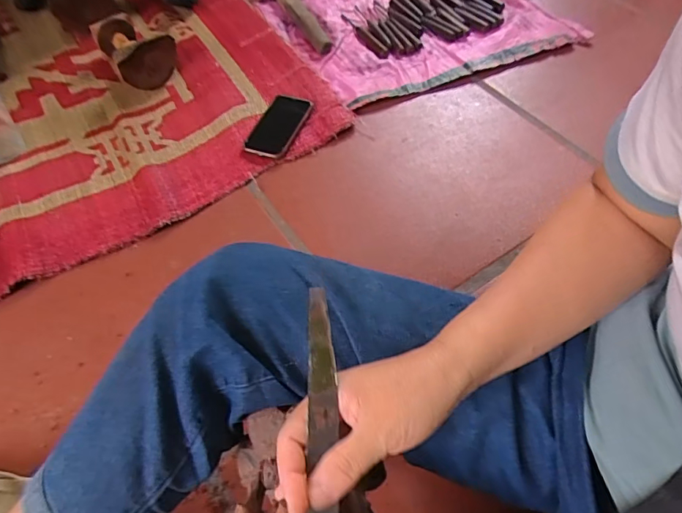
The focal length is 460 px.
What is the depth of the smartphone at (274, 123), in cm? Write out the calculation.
Edges: (296, 97), (260, 156)
Physical size across the view ≈ 12.2 cm
Size in pixels = √((296 - 260)² + (156 - 97)²) = 69 px
Depth = focal length · physical size / size in pixels = 460 · 12.2 / 69 = 81.3 cm
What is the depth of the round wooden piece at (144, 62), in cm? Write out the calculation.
Edges: (112, 59), (177, 59)
Physical size across the view ≈ 12.0 cm
Size in pixels = 177 - 112 = 65 px
Depth = focal length · physical size / size in pixels = 460 · 12.0 / 65 = 84.9 cm
